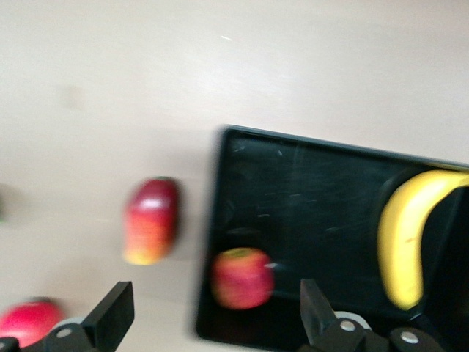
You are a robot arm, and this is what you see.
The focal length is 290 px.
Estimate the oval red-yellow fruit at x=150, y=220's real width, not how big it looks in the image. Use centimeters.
I'd say 6.7 cm.
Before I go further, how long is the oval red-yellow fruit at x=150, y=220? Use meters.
Looks like 0.111 m.
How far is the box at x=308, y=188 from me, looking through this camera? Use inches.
That's 14.6 in.
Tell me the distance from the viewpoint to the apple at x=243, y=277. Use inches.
Approximately 13.9 in.
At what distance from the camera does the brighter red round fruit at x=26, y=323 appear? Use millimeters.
It's 385 mm away.
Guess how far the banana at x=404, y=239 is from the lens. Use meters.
0.341 m, roughly.
